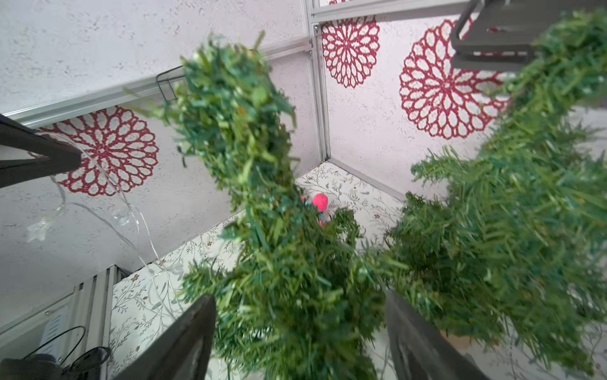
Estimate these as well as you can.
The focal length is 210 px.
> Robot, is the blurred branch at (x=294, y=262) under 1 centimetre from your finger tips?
nope
